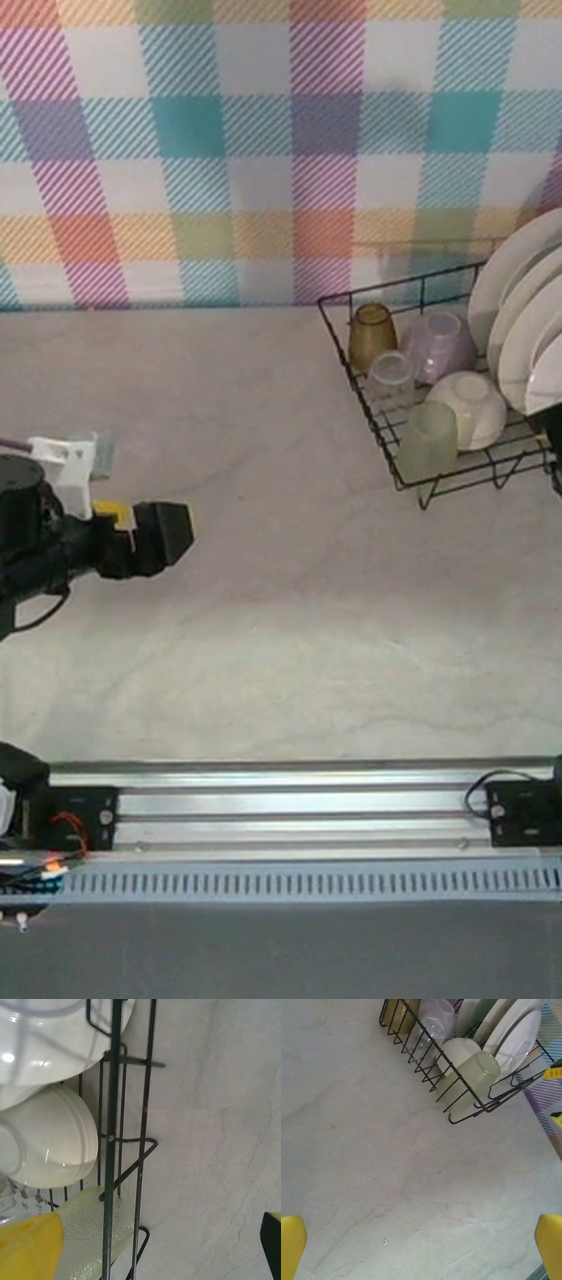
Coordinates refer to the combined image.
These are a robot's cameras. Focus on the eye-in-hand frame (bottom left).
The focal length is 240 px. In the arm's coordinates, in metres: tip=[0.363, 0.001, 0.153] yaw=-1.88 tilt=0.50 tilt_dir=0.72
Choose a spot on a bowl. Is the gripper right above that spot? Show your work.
Bowl: at (43, 1143)
Spot straight below the gripper: (226, 1145)
Offset right in the picture ≈ -0.140 m
Offset up in the picture ≈ 0.006 m
Picture right, in the arm's axes = (cos(yaw), sin(yaw)) = (cos(-1.88), sin(-1.88)) = (-0.304, -0.953)
Picture up, in the arm's axes = (-sin(yaw), cos(yaw)) = (0.953, -0.304)
Move = offset right * picture right + offset up * picture up = -0.140 * (-0.304, -0.953) + 0.006 * (0.953, -0.304) = (0.048, 0.132) m
Target = tip + move = (0.363, 0.001) + (0.048, 0.132) = (0.411, 0.133) m
Distance to move = sqrt(0.048^2 + 0.132^2) = 0.140 m
Lined up (within 0.02 m)? 0.140 >= 0.02, so no
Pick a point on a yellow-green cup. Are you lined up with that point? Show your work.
Yellow-green cup: at (88, 1232)
Spot straight below the gripper: (226, 1145)
Offset right in the picture ≈ -0.103 m
Offset up in the picture ≈ -0.073 m
Picture right, in the arm's axes = (cos(yaw), sin(yaw)) = (cos(-1.88), sin(-1.88)) = (-0.304, -0.953)
Picture up, in the arm's axes = (-sin(yaw), cos(yaw)) = (0.953, -0.304)
Move = offset right * picture right + offset up * picture up = -0.103 * (-0.304, -0.953) + (-0.073) * (0.953, -0.304) = (-0.038, 0.120) m
Target = tip + move = (0.363, 0.001) + (-0.038, 0.120) = (0.325, 0.121) m
Distance to move = sqrt((-0.038)^2 + 0.120^2) = 0.126 m
Lined up (within 0.02 m)? 0.126 >= 0.02, so no
